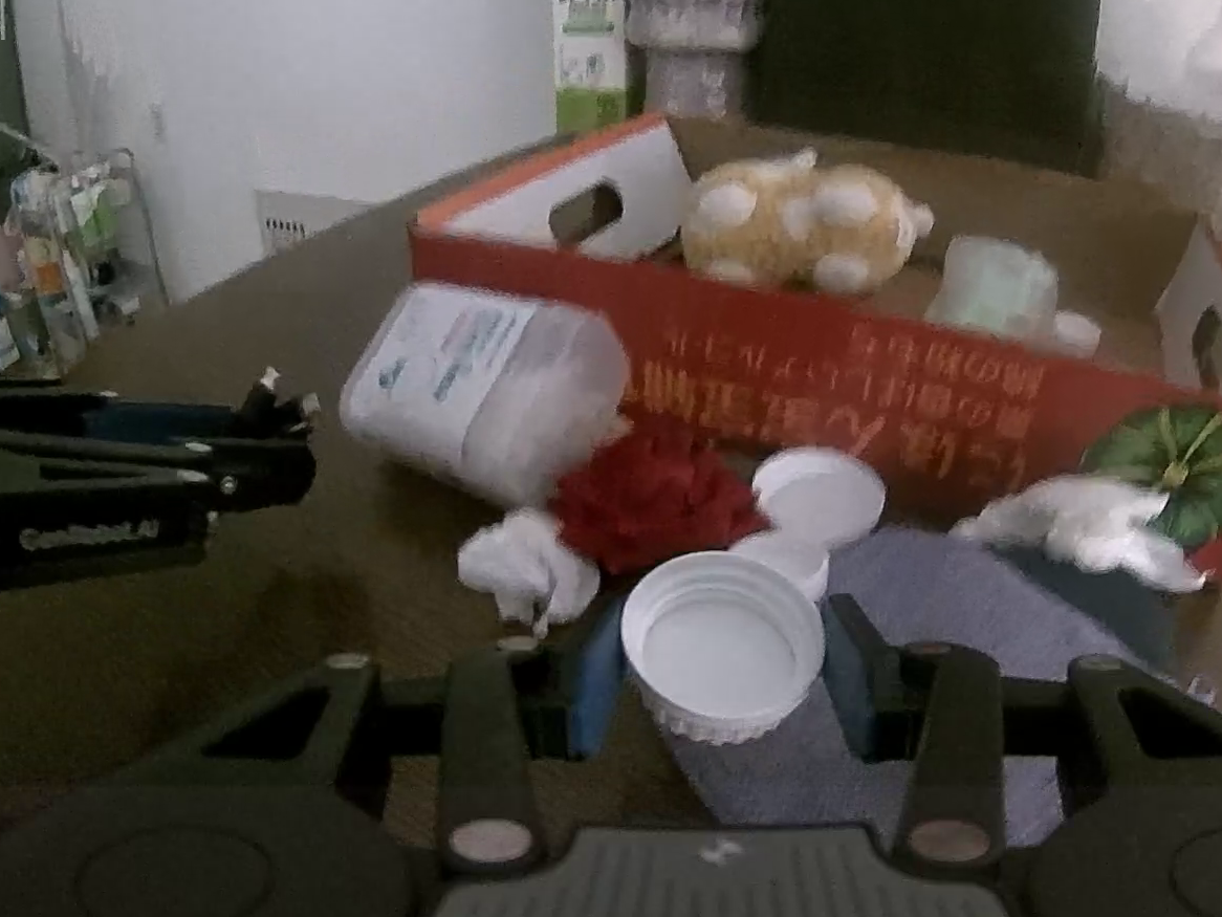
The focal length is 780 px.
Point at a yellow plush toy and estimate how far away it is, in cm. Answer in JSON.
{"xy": [765, 221], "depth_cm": 32.3}
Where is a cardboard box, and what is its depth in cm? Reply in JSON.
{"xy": [958, 415], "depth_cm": 23.4}
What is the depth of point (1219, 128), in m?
0.448
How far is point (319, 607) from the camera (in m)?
0.217
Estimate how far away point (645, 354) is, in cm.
26.9
